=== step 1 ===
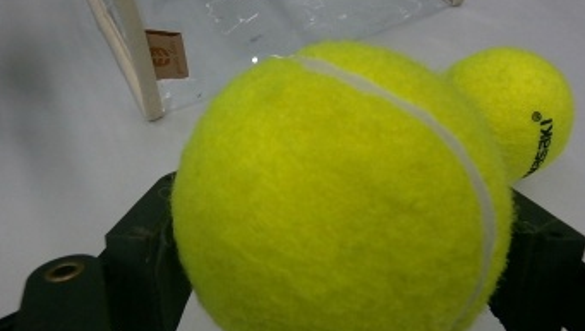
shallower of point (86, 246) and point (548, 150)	point (548, 150)
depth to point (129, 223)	7.2 centimetres
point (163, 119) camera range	22.8 centimetres
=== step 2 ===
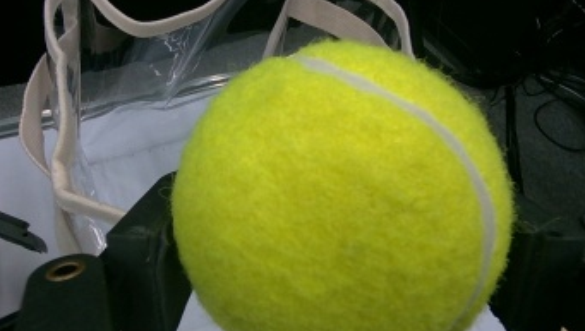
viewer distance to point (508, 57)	145.4 centimetres
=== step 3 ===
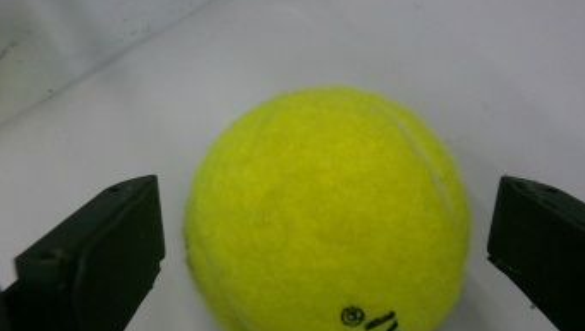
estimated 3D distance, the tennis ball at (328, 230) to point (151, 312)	8.6 centimetres
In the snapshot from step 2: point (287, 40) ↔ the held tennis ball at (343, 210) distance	34.5 centimetres
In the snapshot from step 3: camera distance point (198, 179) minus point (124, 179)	-5.8 centimetres
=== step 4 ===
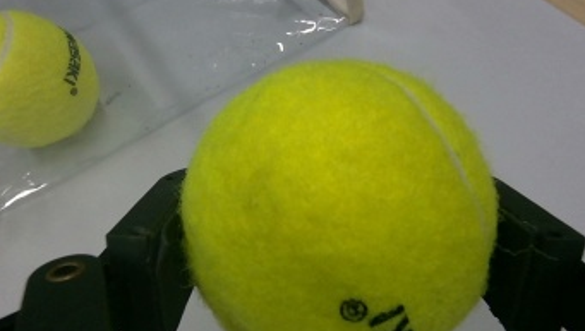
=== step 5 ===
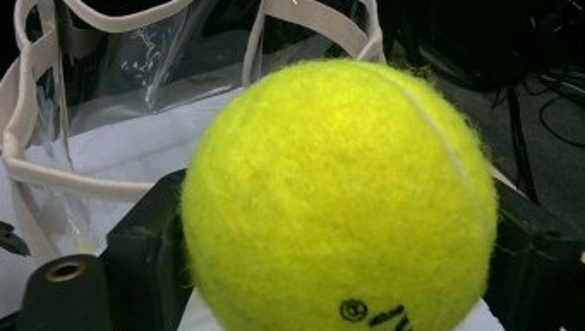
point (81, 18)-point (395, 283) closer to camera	point (395, 283)
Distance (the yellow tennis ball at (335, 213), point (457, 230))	2.2 centimetres
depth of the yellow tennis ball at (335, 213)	6.0 centimetres
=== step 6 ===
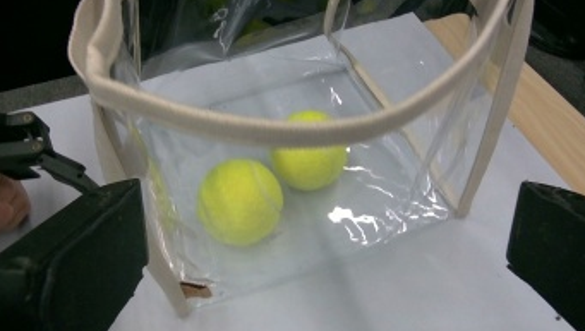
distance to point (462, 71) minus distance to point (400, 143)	-24.1 centimetres
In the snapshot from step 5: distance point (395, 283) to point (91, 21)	26.2 centimetres
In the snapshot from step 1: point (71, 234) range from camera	18.7 centimetres
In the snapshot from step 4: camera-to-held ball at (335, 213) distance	6.0 centimetres
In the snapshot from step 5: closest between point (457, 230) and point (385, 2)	point (457, 230)
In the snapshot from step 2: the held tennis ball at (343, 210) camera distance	5.0 centimetres
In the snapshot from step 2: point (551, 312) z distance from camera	7.1 centimetres
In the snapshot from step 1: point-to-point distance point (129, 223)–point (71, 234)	14.2 centimetres
